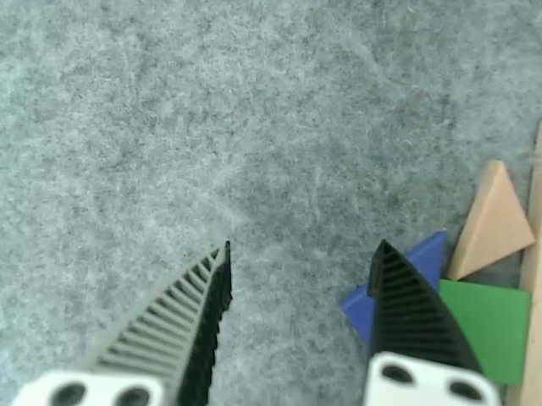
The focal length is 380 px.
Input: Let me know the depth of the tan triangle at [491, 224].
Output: 14 cm
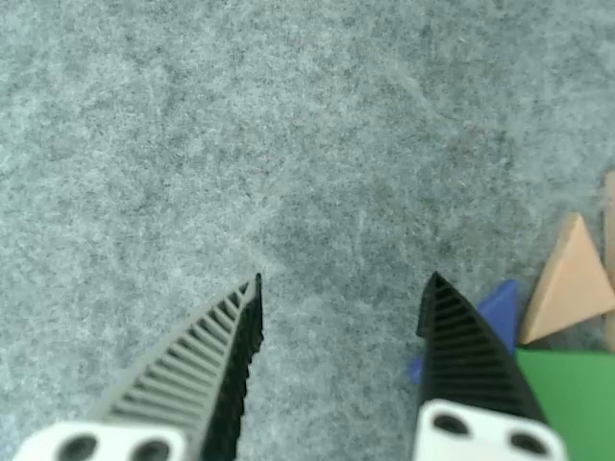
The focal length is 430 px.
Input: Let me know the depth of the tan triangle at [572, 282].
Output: 15 cm
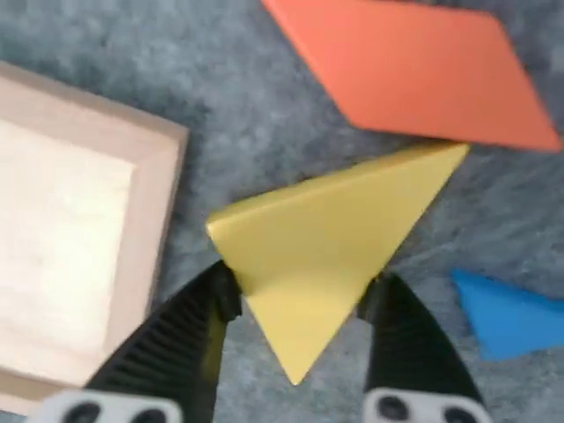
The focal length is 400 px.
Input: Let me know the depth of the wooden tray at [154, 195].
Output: 10 cm
